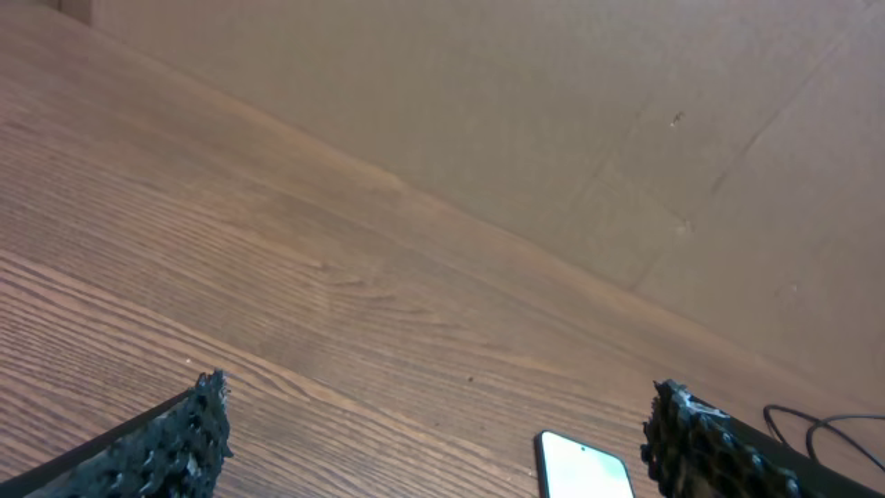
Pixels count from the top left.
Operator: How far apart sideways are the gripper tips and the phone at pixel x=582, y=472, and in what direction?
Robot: About 0.100 meters to the right, I think.
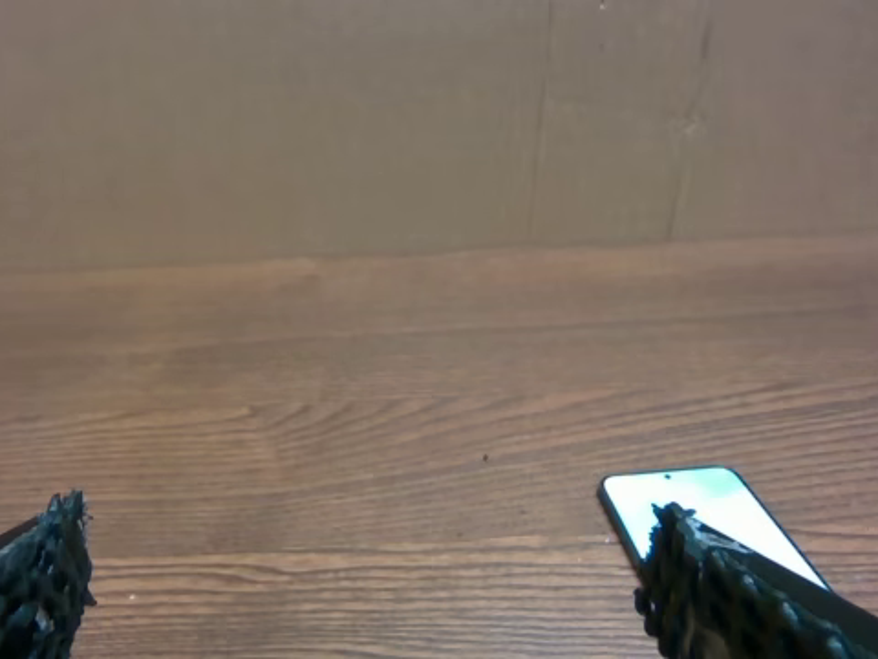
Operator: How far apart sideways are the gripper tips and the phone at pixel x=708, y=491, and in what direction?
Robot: About 0.175 meters to the right, I think.
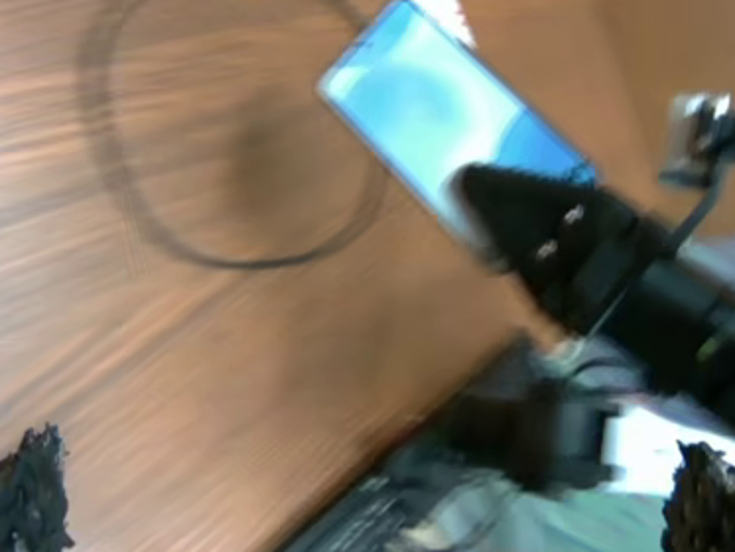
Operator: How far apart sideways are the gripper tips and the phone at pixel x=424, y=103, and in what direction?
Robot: About 0.027 meters to the right, I think.
